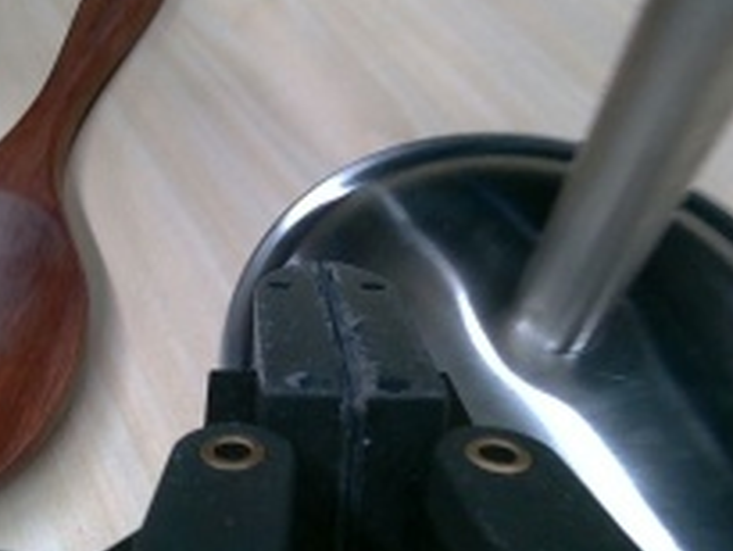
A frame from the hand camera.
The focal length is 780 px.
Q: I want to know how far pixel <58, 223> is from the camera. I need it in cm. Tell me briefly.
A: Looking through the camera, pixel <58, 223> is about 18.9 cm away.
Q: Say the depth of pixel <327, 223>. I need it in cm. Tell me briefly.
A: Pixel <327, 223> has a depth from the camera of 20.8 cm.
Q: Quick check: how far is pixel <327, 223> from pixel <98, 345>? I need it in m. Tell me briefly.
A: In the real scene, pixel <327, 223> and pixel <98, 345> are separated by 0.068 m, point to point.
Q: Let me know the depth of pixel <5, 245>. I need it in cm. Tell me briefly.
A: Pixel <5, 245> is at a depth of 18.5 cm.
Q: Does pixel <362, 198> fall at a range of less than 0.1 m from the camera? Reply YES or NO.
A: NO
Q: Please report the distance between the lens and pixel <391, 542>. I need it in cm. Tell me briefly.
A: The camera is separated from pixel <391, 542> by 7.6 cm.
